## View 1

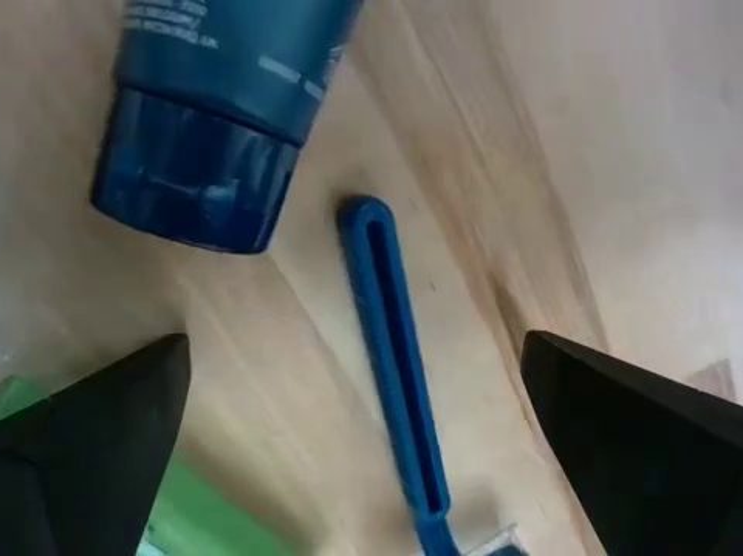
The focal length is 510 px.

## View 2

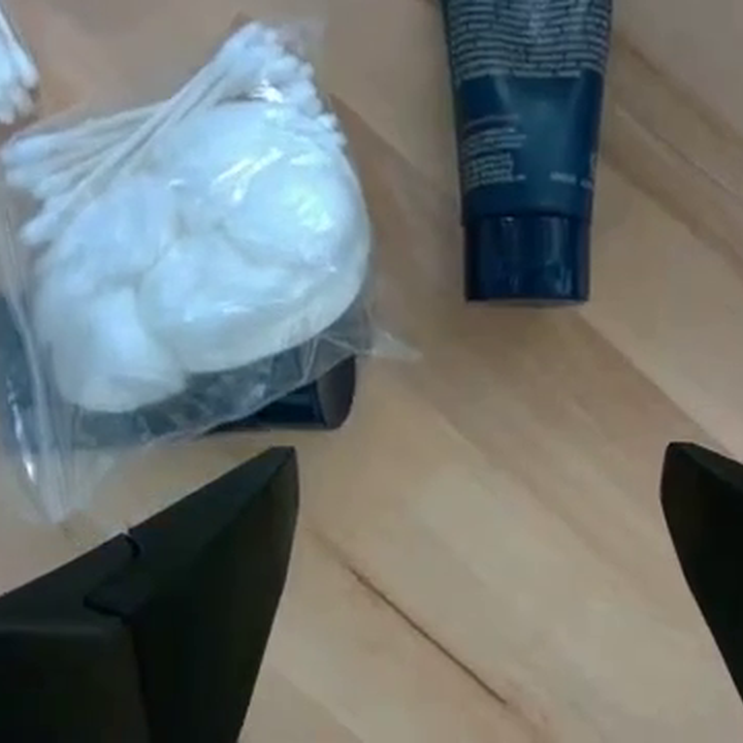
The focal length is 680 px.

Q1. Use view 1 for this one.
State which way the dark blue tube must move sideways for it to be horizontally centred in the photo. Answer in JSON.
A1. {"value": "right"}

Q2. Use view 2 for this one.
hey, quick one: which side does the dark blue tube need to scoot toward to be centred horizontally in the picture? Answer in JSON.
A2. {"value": "left"}

